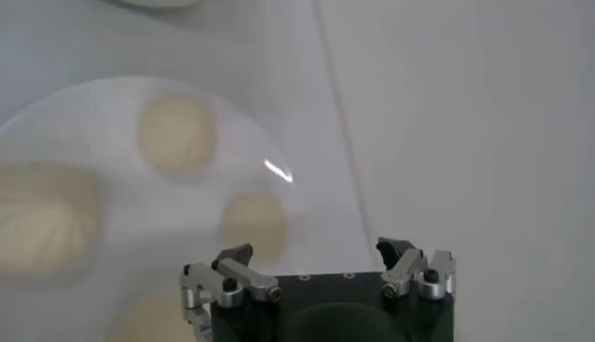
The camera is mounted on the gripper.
farther from lens, the baozi at 254,218 or point 394,70 - Point 394,70
point 445,60/point 135,74 closer to camera - Point 135,74
the baozi at 254,218–point 545,39 distance - 41 centimeters
estimated depth of point 545,39 - 36 centimeters
farther target (point 19,166, point 358,92) - Point 358,92
d(point 358,92, point 445,60) - 15 centimeters
camera range to point 422,248 - 49 centimeters
